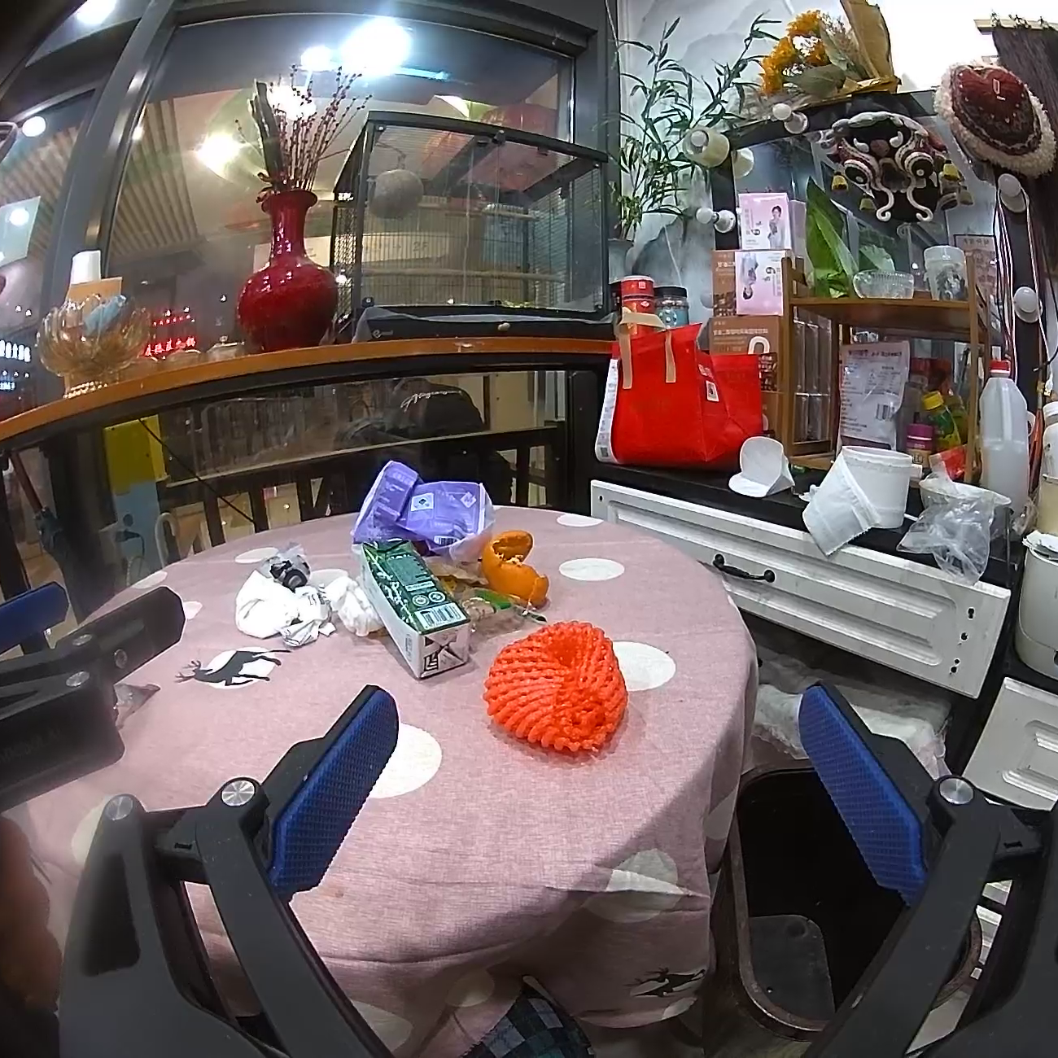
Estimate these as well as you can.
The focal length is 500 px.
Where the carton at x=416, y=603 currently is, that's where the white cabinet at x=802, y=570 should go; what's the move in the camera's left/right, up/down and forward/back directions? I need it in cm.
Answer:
Left by 41.1 centimeters / down by 0.6 centimeters / back by 32.7 centimeters
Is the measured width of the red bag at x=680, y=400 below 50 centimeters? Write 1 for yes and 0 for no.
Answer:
1
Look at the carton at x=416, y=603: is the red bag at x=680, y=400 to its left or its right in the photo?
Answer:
Right
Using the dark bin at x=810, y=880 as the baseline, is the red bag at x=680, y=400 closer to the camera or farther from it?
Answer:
Farther
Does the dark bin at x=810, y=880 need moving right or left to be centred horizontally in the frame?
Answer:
Left
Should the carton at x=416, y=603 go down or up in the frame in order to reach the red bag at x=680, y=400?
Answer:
Up
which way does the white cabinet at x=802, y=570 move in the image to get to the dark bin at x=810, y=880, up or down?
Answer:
Down
